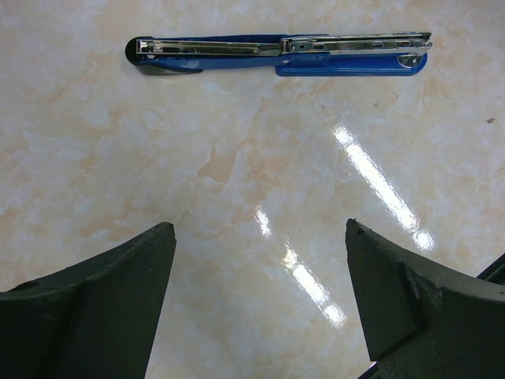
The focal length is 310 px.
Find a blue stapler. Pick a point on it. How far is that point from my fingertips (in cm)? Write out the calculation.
Where the fingertips would meet: at (258, 229), depth ≈ 14.9 cm
Blue stapler: at (395, 54), depth ≈ 29.4 cm
Ahead = object depth - fingertip depth = 29.4 - 14.9 = 14.5 cm
Right of the fingertips ≈ 13.3 cm
Down from the fingertips ≈ -14.9 cm
Distance = √(ahead² + right² + down²) = √(14.5² + 13.3² + (-14.9)²) = 24.7 cm
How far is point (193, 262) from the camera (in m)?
0.291
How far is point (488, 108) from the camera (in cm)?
31.5
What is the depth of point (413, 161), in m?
0.308
